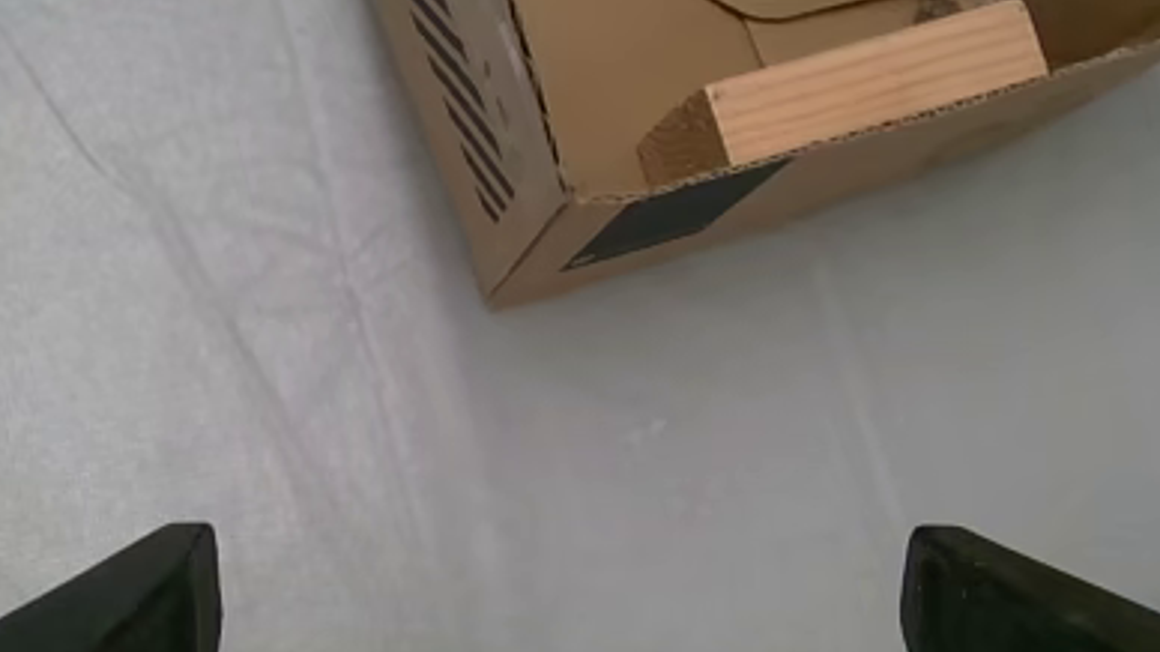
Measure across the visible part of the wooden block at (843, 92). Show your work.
Real size ≈ 12.4 cm
Endpoints: (641, 149), (1035, 38)
Size in pixels = √((1035 − 641)² + (149 − 38)²) = 409 px
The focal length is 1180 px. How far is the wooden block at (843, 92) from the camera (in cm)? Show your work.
Distance from the camera = focal length × real size / size in pixels = 1180 × 12.4 / 409 = 35.8 cm
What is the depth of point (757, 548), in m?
0.371
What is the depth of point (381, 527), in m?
0.351
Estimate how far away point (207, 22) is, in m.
0.373
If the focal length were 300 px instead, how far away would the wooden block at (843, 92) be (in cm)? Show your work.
Distance from the camera = focal length × real size / size in pixels = 300 × 12.4 / 409 = 9.1 cm
